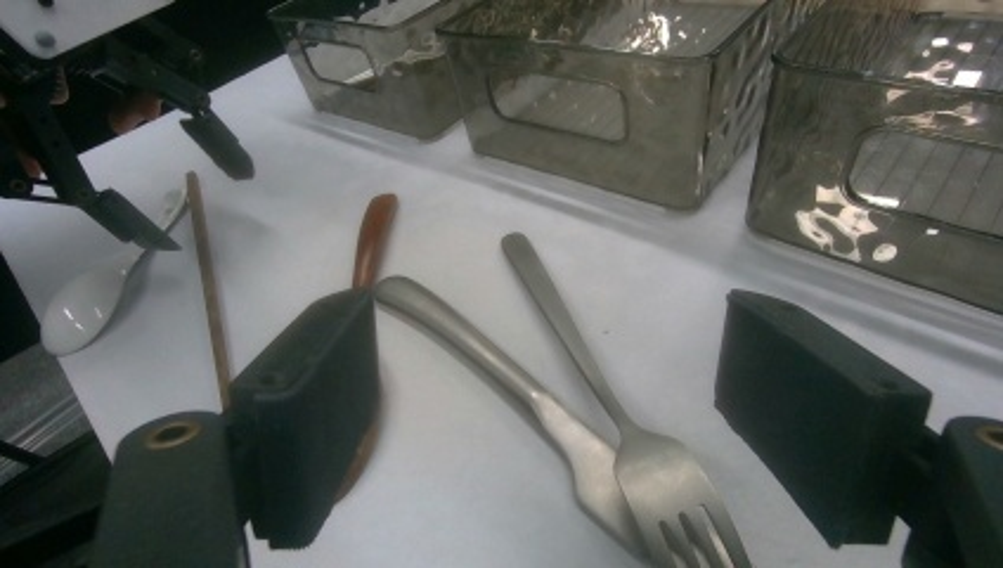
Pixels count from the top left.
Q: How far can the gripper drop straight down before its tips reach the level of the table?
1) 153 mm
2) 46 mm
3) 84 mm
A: 3) 84 mm
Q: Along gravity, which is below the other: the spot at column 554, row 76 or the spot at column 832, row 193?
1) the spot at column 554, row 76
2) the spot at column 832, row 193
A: 2) the spot at column 832, row 193
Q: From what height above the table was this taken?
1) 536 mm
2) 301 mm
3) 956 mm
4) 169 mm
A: 4) 169 mm
